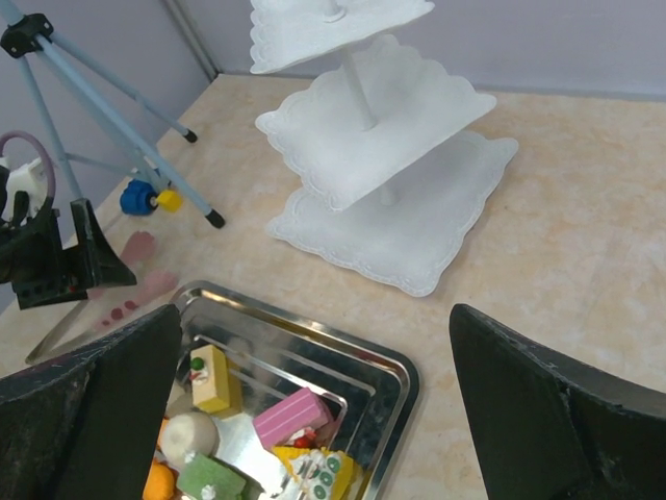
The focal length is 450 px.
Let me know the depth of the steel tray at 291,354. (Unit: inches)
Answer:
19.8 in
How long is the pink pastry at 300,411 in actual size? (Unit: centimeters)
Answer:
6.9 cm
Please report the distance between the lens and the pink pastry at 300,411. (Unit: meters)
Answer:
0.430 m
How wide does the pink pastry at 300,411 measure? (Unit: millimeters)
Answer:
33 mm
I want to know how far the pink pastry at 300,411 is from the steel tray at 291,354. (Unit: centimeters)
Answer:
8.3 cm
